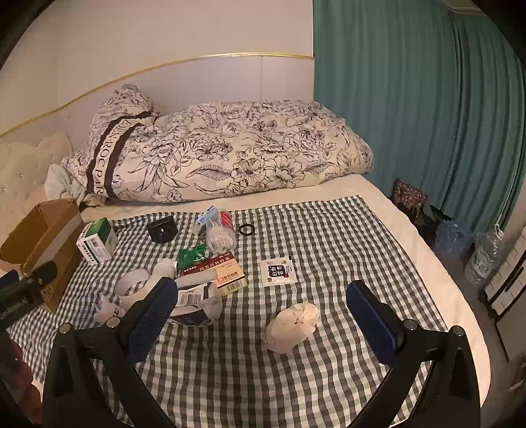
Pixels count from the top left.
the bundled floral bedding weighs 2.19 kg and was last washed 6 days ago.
**Now find how far the crumpled white wad located at (291,326) is from the rolled floral duvet located at (230,155). Report lengths in centimeters. Round it.**
51 cm

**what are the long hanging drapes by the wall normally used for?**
they're normally used to block light and give privacy at a window.

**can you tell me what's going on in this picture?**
a black gripper is reaching over a bed in a bedroom, with a bunch of small packages and crumpled bits scattered on the sheet.

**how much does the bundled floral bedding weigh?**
it weighs 2.19 kg.

**The object located at (278,272) width? Report lengths in centimeters. Round it.**
6 cm

